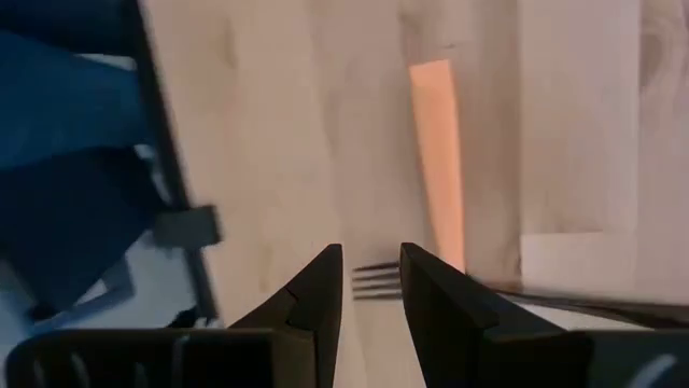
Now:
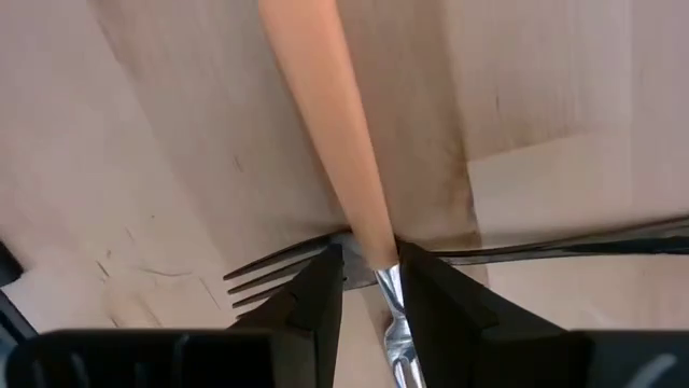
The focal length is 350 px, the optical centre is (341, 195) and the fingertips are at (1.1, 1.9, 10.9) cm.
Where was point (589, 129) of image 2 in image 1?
[605, 231]
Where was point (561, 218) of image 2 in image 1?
[581, 285]
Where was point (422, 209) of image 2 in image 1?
[486, 260]
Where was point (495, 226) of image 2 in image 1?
[535, 282]
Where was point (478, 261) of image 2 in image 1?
[516, 299]
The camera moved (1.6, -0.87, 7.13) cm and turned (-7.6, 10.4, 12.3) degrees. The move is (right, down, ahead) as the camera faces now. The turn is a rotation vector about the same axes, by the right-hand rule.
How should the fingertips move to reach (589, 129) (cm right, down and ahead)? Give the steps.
In image 1: (605, 231)
Lens distortion: small
Corrected for the turn = (605, 231) rotated by (7.6, -10.4, -12.3) degrees = (515, 138)
Shift in x = 515 − 589 = -74 px
Pixels from centre = 515 − 341 = 174 px
Depth = (focal length × move right − pixels from centre × move ahead) ÷ shift = (350 × 1.6 − 174 × 7.13) ÷ (-74) = (560 − 1240.62) ÷ (-74) = -680.62 ÷ (-74) = 9.2 cm
Right of the camera = (x − centre x) × depth ÷ focal length = (589 − 341) × 9.2 ÷ 350 = 6.5 cm
Down from the camera = (y − centre y) × depth ÷ focal length = (129 − 195) × 9.2 ÷ 350 = -1.7 cm
Offset = (right, down, depth) − fingertips = (6.5, -1.7, 9.2) − (1.1, 1.9, 10.9) = (5.4, -3.6, -1.7) cm
Between the fingers? no
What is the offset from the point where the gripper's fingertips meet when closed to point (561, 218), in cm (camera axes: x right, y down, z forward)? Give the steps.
In image 1: (581, 285)
Lens distortion: small
Corrected for the turn = (581, 285) rotated by (7.6, -10.4, -12.3) degrees = (502, 190)
Shift in x = 502 − 561 = -59 px
Pixels from centre = 502 − 341 = 161 px
Depth = (focal length × move right − pixels from centre × move ahead) ÷ shift = (350 × 1.6 − 161 × 7.13) ÷ (-59) = (560 − 1147.93) ÷ (-59) = -587.93 ÷ (-59) = 10.0 cm
Right of the camera = (x − centre x) × depth ÷ focal length = (561 − 341) × 10.0 ÷ 350 = 6.3 cm
Down from the camera = (y − centre y) × depth ÷ focal length = (218 − 195) × 10.0 ÷ 350 = 0.7 cm
Offset = (right, down, depth) − fingertips = (6.3, 0.7, 10.0) − (1.1, 1.9, 10.9) = (5.2, -1.2, -0.9) cm
Between the fingers? no
